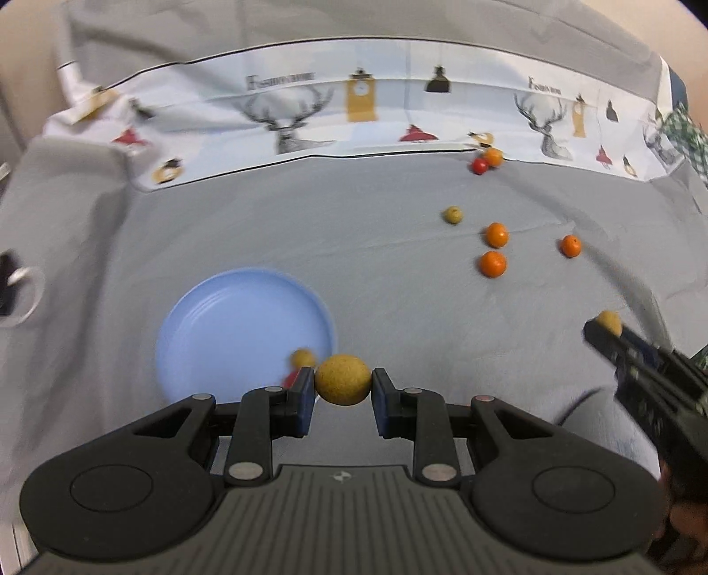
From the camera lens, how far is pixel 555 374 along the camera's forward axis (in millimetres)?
344

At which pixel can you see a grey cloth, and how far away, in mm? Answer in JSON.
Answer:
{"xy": [398, 288], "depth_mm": 405}

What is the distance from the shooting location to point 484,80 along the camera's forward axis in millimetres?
548

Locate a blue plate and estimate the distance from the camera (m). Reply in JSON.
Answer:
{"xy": [230, 327], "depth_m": 0.354}

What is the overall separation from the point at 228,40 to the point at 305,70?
6.24 inches

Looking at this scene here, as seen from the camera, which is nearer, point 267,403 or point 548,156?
point 267,403

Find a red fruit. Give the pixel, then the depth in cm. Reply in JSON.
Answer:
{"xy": [479, 166], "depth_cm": 53.2}

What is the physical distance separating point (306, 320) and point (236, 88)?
0.454m

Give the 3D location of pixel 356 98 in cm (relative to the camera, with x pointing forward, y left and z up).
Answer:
(56.7, -2.2, 38.8)

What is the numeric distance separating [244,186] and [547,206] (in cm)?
53.6

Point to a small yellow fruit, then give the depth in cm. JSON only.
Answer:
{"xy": [302, 357], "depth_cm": 32.6}

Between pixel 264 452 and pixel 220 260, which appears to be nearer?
pixel 264 452

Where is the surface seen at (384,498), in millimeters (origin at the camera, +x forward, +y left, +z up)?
(52, -7, -37)

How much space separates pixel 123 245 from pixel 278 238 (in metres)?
0.242

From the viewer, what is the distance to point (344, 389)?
0.132m

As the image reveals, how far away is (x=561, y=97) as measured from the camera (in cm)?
57.7

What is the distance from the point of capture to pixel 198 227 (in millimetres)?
442

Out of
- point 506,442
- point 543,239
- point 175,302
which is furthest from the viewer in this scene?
point 543,239

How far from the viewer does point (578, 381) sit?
0.337 metres

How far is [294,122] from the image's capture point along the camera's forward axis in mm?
578

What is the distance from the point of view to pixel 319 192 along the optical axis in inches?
19.30
